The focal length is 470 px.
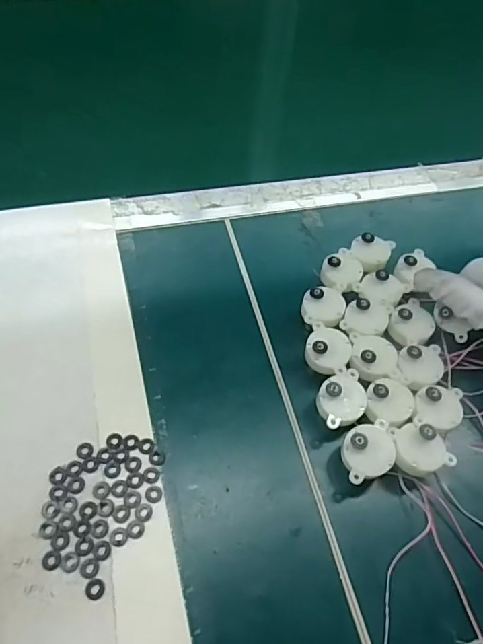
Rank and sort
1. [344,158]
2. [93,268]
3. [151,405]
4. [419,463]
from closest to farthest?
[419,463]
[151,405]
[93,268]
[344,158]

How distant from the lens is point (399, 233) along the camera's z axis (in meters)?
0.437

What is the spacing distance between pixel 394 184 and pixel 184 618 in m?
0.414

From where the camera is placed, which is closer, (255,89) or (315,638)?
(315,638)

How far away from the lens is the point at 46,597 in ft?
0.843

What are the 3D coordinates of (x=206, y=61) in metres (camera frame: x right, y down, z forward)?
(-0.060, -0.445, 0.812)

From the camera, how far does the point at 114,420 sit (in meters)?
0.318

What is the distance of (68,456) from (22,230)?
0.208 m

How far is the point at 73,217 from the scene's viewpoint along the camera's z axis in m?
0.414

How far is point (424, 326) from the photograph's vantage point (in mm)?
350

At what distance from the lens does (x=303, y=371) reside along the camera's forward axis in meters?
0.350

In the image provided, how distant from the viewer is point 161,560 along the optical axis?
0.273m

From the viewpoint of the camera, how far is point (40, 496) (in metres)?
0.284

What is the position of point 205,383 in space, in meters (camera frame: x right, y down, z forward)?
(-0.026, 0.044, 0.341)

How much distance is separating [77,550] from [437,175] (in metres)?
0.462

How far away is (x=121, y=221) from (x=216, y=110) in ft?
1.795

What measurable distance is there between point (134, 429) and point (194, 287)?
12.8 cm

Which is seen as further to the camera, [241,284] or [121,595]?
[241,284]

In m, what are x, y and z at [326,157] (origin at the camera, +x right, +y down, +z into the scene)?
(0.174, -0.337, 0.969)

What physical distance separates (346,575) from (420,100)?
0.918 m

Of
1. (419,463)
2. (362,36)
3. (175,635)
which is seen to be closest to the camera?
(175,635)

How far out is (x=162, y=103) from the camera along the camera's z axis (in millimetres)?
803
